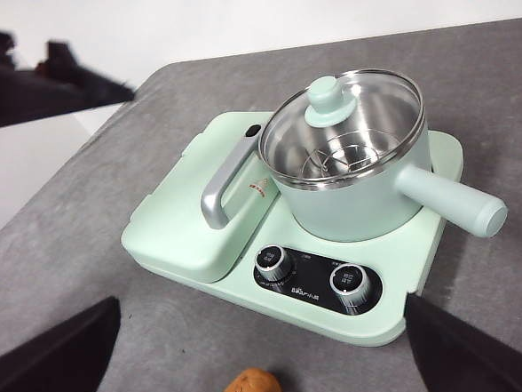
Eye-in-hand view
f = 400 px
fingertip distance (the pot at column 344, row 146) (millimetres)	298
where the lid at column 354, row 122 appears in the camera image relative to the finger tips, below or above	above
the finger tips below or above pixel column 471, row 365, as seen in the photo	above
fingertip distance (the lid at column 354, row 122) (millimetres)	306
